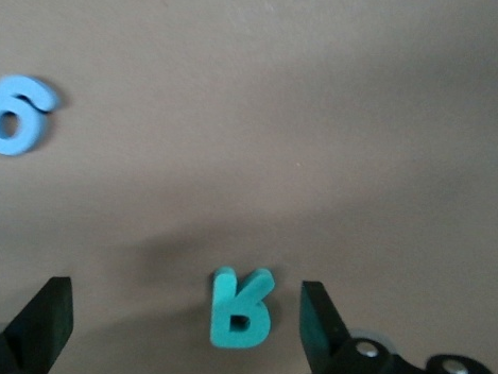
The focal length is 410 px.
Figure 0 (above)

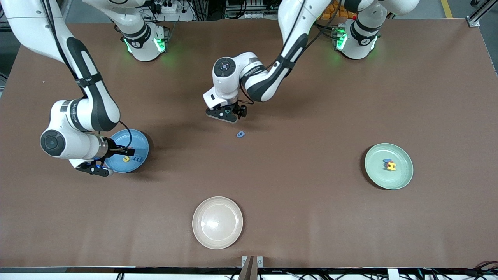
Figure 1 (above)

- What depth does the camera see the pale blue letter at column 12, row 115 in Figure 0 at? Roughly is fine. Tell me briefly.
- About 17cm.
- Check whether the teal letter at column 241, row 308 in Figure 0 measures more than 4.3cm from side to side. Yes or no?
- No
